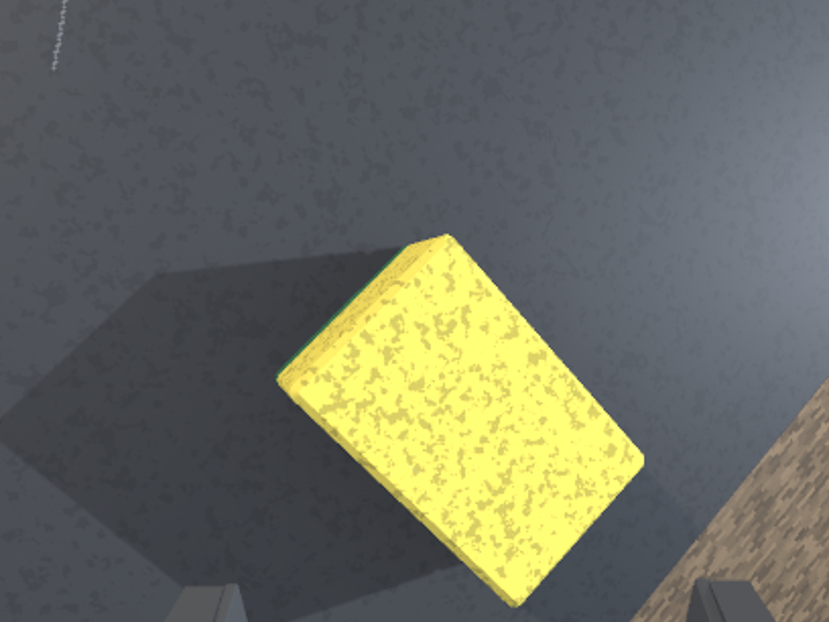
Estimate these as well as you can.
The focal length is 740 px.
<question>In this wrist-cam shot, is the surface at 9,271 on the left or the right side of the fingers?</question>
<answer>left</answer>
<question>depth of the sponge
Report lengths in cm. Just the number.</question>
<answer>19.1</answer>
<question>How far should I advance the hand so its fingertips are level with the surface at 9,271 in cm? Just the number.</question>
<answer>8.6</answer>
